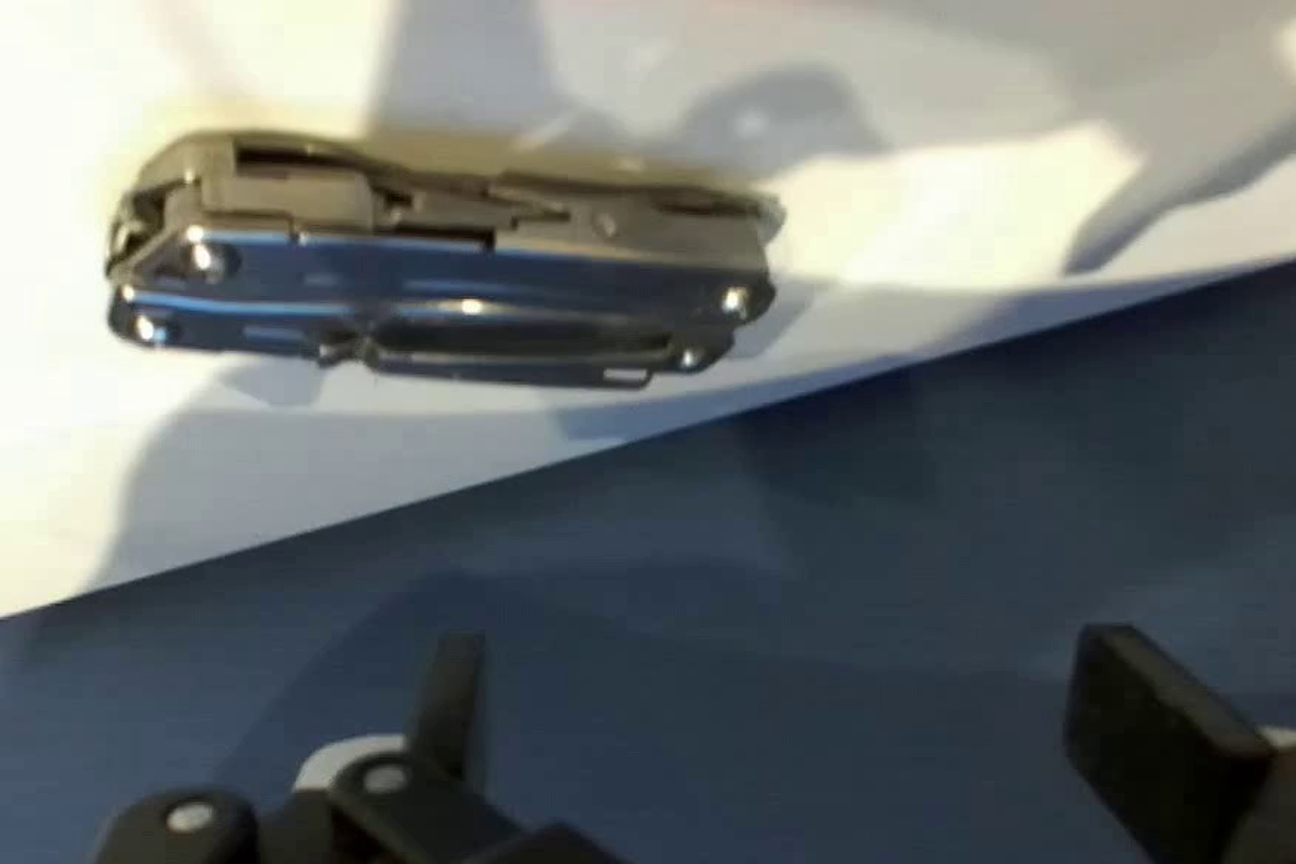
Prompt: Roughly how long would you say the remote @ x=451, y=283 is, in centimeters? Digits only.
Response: 9.6

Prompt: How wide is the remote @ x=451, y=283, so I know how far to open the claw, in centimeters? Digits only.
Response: 3.8

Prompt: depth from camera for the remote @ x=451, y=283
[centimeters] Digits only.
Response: 15.6

